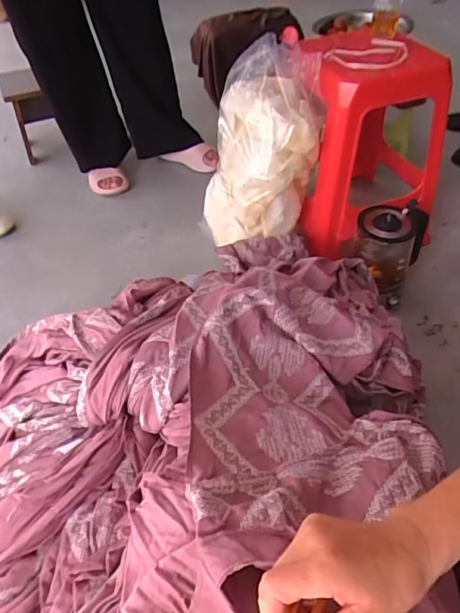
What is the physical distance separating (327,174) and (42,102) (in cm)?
82.1

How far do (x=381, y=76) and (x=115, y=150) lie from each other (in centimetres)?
82.4

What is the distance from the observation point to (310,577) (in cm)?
28.7

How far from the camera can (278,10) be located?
72.78 inches

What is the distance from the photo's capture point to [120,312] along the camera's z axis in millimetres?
737

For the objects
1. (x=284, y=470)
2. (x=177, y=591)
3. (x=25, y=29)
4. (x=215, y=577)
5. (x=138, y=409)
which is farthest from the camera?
(x=25, y=29)

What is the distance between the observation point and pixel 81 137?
1.380 meters

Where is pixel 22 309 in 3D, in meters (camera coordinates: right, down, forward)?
(-0.494, 0.008, 1.144)

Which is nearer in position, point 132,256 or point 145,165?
point 132,256

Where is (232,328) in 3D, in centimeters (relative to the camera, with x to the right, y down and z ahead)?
(0.4, 2.9, 64.1)

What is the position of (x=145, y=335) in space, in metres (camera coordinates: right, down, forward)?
(-0.116, 0.040, 0.659)

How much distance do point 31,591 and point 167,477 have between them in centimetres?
23.6

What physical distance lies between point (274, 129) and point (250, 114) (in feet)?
0.196

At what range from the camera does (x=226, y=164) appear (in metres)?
1.036

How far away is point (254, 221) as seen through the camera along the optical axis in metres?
1.048

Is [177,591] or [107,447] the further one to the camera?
[107,447]

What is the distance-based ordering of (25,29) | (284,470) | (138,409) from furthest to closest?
1. (25,29)
2. (138,409)
3. (284,470)

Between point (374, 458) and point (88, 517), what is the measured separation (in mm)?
363

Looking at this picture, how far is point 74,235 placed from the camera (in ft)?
4.096

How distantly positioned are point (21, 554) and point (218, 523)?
13.29 inches

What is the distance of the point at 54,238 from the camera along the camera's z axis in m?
1.243

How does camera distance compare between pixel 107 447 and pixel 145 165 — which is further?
pixel 145 165

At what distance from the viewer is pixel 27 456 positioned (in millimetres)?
659
